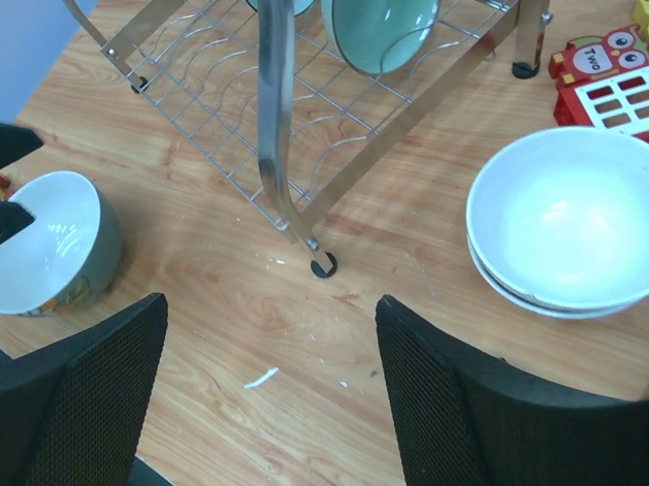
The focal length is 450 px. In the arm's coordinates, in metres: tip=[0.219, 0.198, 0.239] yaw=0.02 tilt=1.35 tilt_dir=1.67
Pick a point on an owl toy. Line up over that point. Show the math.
Owl toy: pixel (596, 57)
Where the gripper would land: (380, 397)
Gap right in the image ≈ 0.210 m
Gap up in the image ≈ 0.261 m
Image right, in the arm's axes = (cos(yaw), sin(yaw)) = (cos(0.02), sin(0.02)) = (1.000, 0.020)
Image up, in the arm's axes = (-sin(yaw), cos(yaw)) = (-0.020, 1.000)
Move = gap right × image right + gap up × image up = 0.210 × (1.000, 0.020) + 0.261 × (-0.020, 1.000) = (0.205, 0.265) m
Goal = tip + move = (0.219, 0.198) + (0.205, 0.265) = (0.424, 0.463) m
Length of the move = √(0.205² + 0.265²) = 0.335 m
Lined up before the move (within 0.02 m)? 0.335 ≥ 0.02, so no
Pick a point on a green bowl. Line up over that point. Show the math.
Green bowl: pixel (378, 30)
Where the gripper would land: (380, 397)
Gap right in the image ≈ 0.037 m
Gap up in the image ≈ 0.314 m
Image right, in the arm's axes = (cos(yaw), sin(yaw)) = (cos(0.02), sin(0.02)) = (1.000, 0.020)
Image up, in the arm's axes = (-sin(yaw), cos(yaw)) = (-0.020, 1.000)
Move = gap right × image right + gap up × image up = 0.037 × (1.000, 0.020) + 0.314 × (-0.020, 1.000) = (0.031, 0.315) m
Goal = tip + move = (0.219, 0.198) + (0.031, 0.315) = (0.250, 0.513) m
Length of the move = √(0.031² + 0.315²) = 0.317 m
Lined up before the move (within 0.02 m)? 0.317 ≥ 0.02, so no
